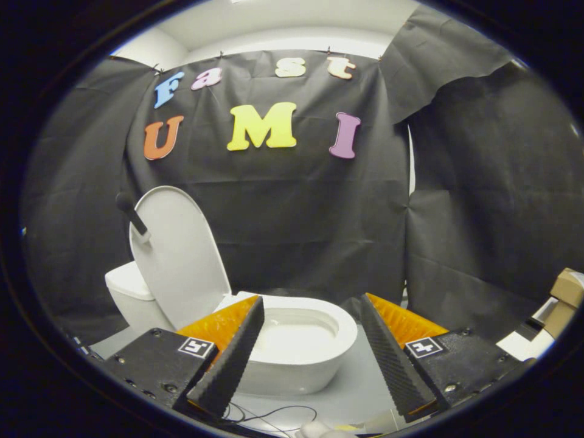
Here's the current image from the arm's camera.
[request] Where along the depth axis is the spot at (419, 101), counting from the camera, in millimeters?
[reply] 588 mm.
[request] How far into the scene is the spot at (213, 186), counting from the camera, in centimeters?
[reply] 102.8 cm.
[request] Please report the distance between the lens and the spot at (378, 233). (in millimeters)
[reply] 1038 mm.
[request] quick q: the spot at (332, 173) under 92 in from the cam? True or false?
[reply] True.
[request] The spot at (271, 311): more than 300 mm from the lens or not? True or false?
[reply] True.
